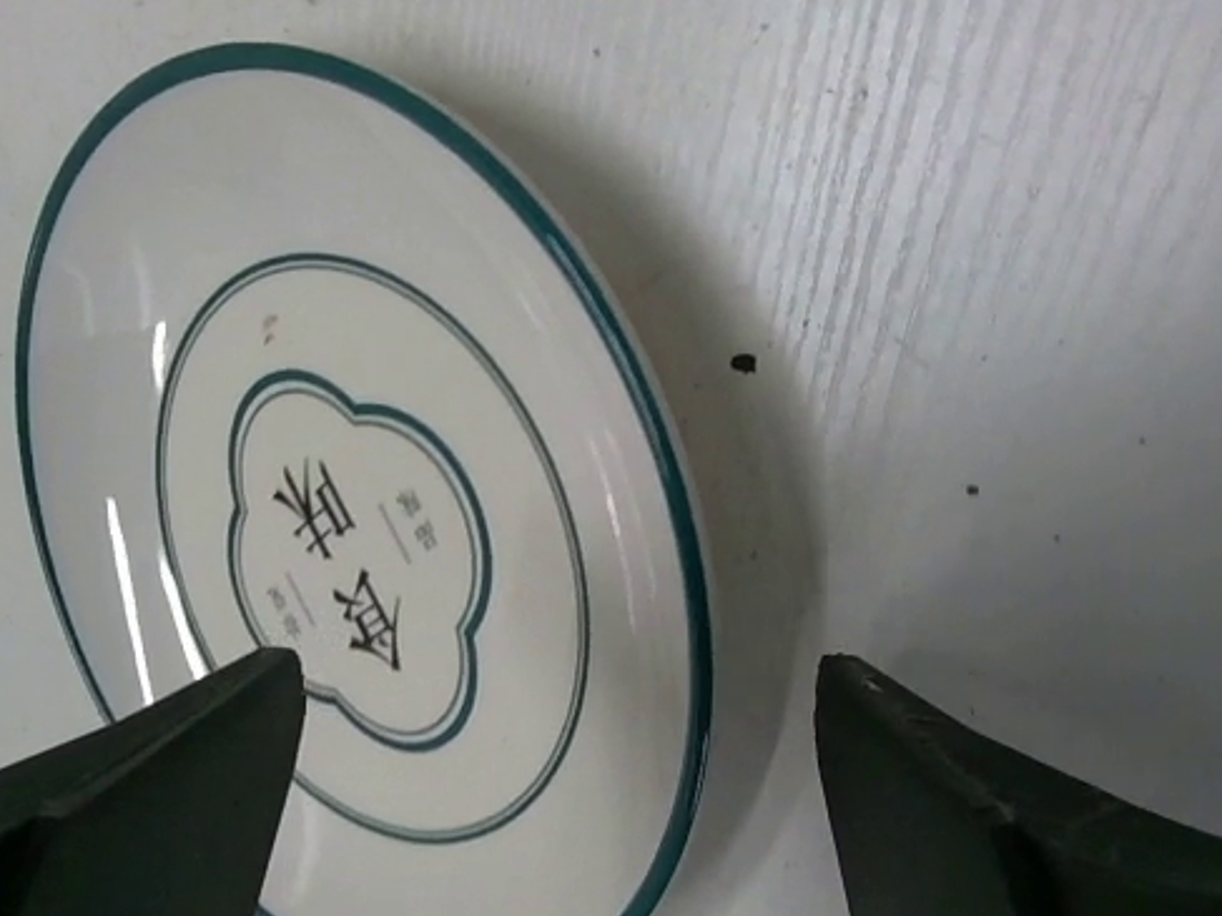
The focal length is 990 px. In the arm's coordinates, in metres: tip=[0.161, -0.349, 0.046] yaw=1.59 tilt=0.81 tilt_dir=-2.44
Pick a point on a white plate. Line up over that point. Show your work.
White plate: at (342, 417)
Where the gripper would land: (665, 612)
Error right in the image: about -0.078 m
Error up in the image: about 0.029 m
Image right, in the arm's axes = (cos(yaw), sin(yaw)) = (cos(1.59), sin(1.59)) = (-0.019, 1.000)
Image up, in the arm's axes = (-sin(yaw), cos(yaw)) = (-1.000, -0.019)
Move = error right * image right + error up * image up = -0.078 * (-0.019, 1.000) + 0.029 * (-1.000, -0.019) = (-0.028, -0.079) m
Target = tip + move = (0.161, -0.349) + (-0.028, -0.079) = (0.133, -0.428) m
Length of the move = sqrt((-0.028)^2 + (-0.079)^2) = 0.084 m
Already lined up (within 0.02 m)? 0.084 >= 0.02, so no
